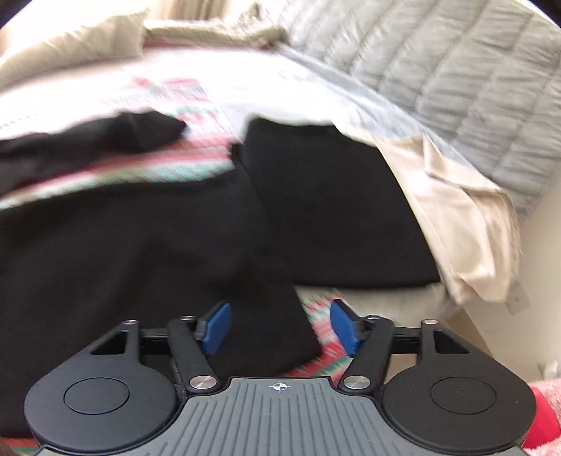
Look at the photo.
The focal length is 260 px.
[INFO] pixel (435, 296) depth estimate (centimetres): 27.5
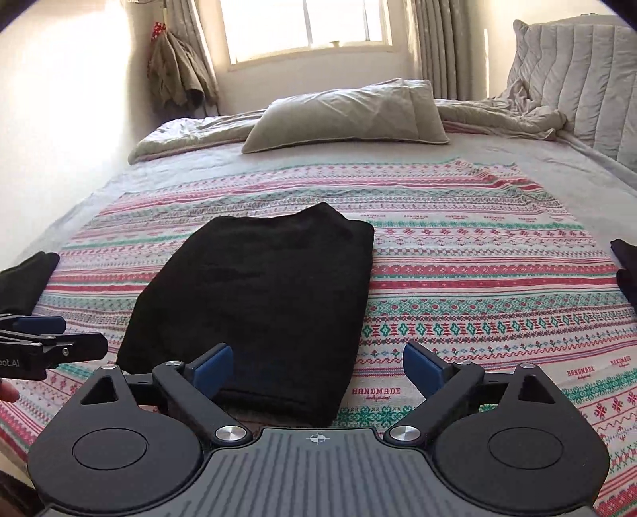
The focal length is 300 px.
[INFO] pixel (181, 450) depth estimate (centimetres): 4.8
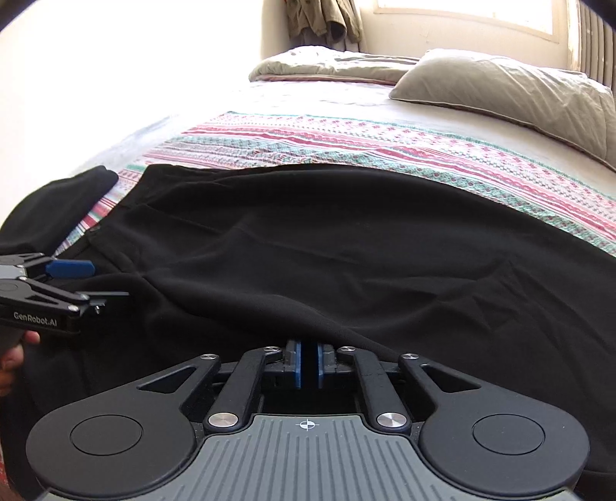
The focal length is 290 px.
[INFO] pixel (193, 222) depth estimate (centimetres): 28.4
